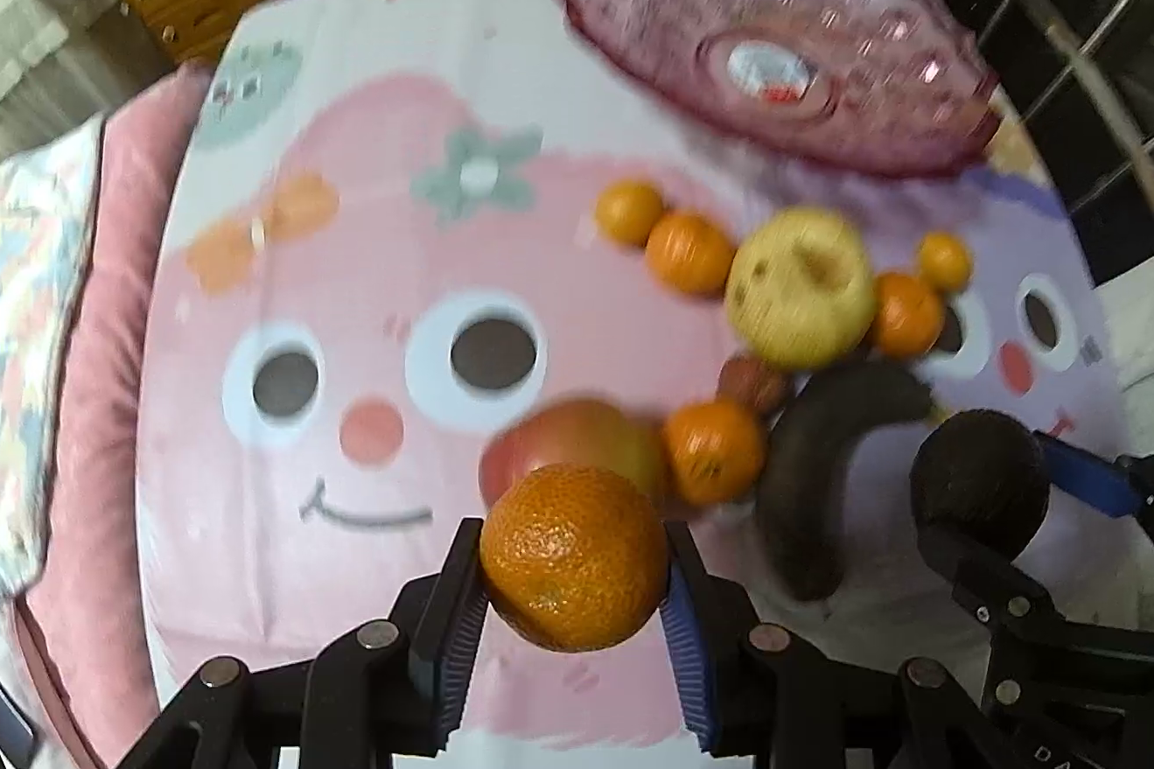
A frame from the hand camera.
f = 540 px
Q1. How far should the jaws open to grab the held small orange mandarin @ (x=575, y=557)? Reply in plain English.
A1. 36 mm, roughly.

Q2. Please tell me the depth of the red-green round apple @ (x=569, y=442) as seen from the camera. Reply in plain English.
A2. Estimated at 177 mm.

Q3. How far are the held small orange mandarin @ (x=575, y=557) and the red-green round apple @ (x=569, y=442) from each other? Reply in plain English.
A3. My estimate is 87 mm.

